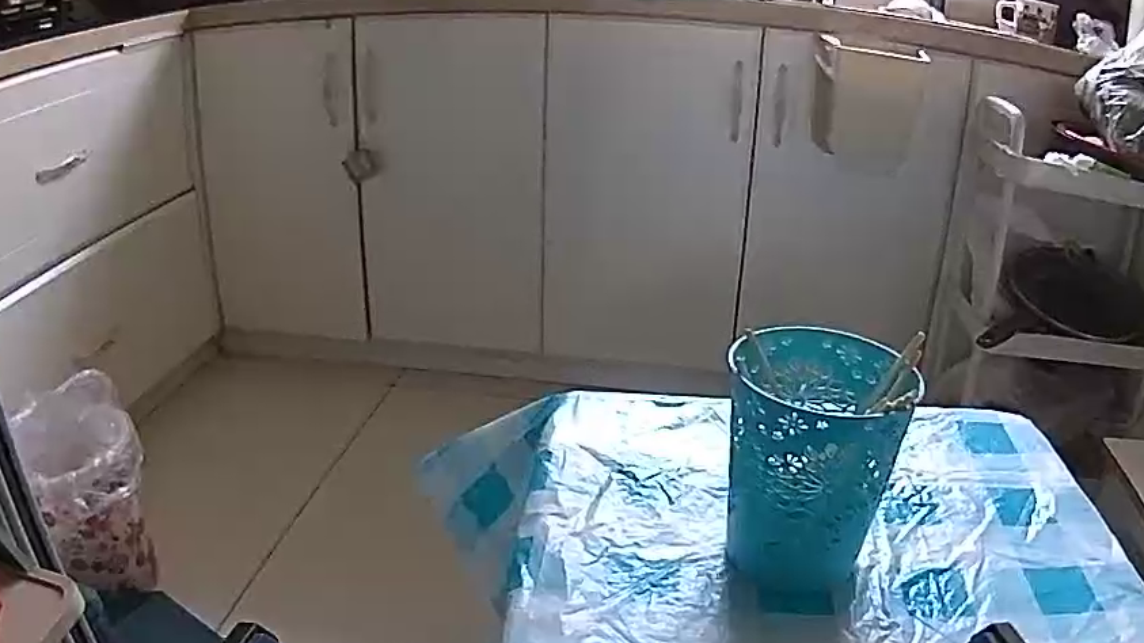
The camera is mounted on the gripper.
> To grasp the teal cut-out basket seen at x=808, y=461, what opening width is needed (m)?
That'd be about 0.11 metres.
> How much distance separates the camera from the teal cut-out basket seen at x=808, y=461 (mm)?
536 millimetres from the camera.
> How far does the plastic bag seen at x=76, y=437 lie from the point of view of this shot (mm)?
Roughly 977 millimetres from the viewpoint.
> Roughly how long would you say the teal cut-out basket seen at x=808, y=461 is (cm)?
That's around 20 centimetres.
